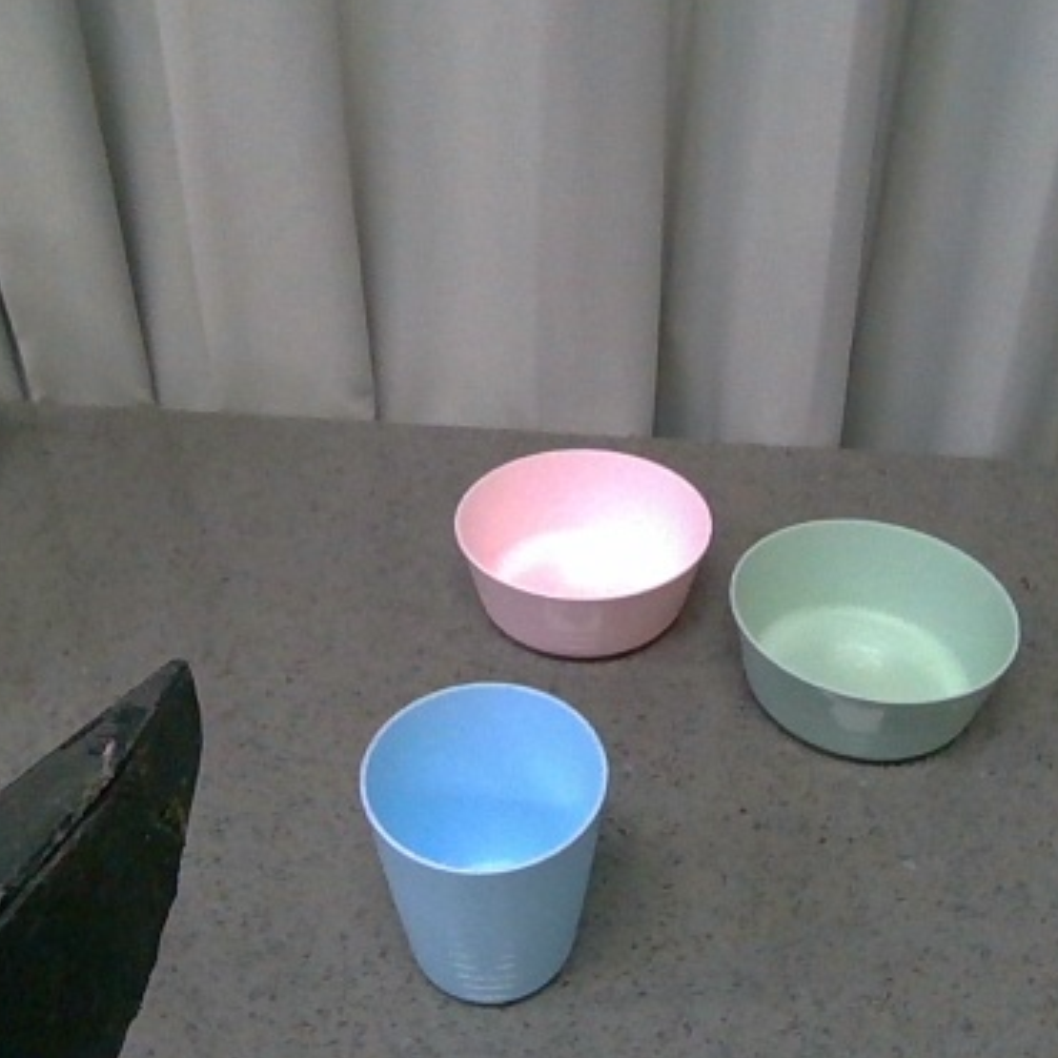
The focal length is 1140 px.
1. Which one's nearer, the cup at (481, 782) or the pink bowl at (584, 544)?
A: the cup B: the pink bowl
A
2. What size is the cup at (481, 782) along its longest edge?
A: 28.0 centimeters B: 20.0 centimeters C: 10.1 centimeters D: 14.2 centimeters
C
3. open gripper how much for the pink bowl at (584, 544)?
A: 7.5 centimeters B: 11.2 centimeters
B
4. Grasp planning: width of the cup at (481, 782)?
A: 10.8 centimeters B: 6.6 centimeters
B
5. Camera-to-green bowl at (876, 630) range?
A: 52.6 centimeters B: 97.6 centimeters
A
